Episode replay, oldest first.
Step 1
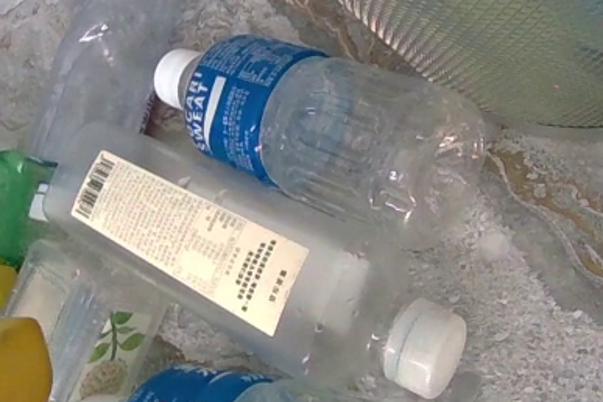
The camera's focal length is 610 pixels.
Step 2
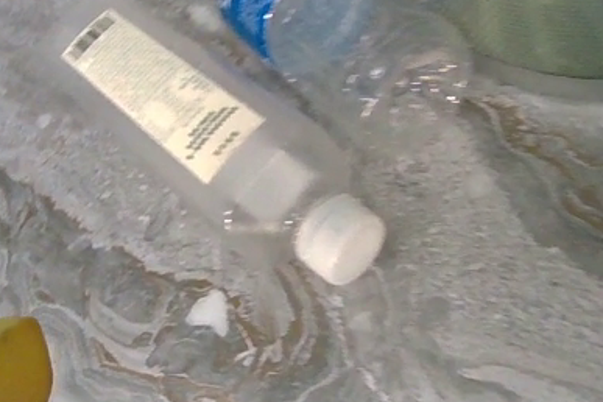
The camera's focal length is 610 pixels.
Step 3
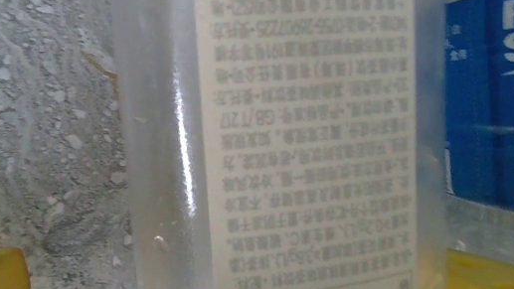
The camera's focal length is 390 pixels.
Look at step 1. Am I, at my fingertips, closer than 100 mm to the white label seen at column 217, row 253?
No.
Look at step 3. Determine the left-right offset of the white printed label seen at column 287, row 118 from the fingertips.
10 mm to the right.
